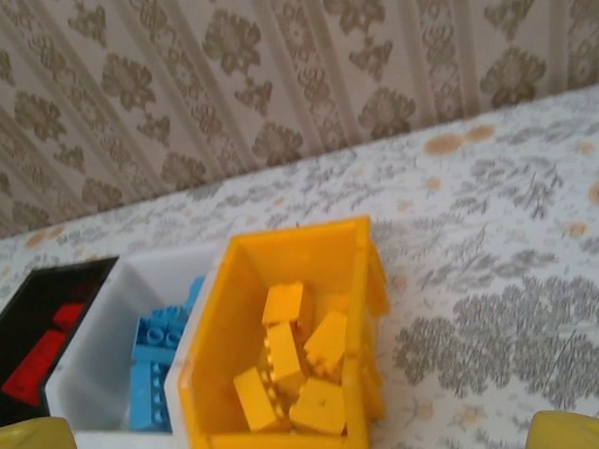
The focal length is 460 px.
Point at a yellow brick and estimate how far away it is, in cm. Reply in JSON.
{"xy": [264, 415], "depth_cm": 31.0}
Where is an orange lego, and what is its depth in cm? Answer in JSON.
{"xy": [283, 359], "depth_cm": 33.8}
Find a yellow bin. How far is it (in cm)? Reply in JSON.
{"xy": [332, 256], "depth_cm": 37.1}
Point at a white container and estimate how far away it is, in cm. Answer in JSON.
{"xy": [88, 382], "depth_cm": 36.5}
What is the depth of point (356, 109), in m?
0.544
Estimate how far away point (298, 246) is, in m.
0.368
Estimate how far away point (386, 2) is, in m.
0.460
